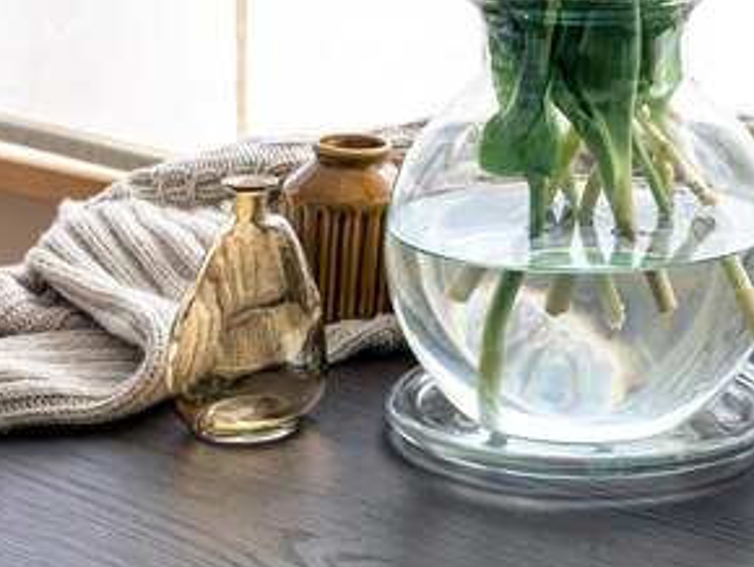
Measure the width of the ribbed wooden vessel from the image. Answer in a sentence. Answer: I'd say 0.04 meters.
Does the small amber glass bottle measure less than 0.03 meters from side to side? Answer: No
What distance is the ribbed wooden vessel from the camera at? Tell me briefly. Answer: Around 1.57 meters.
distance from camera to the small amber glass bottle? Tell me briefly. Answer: 1.44 meters.
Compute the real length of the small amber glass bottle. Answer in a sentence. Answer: I'd say 0.11 meters.
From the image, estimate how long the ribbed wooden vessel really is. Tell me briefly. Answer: close to 0.09 meters
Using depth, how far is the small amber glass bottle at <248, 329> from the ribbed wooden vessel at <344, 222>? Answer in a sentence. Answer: It's about 0.15 meters.
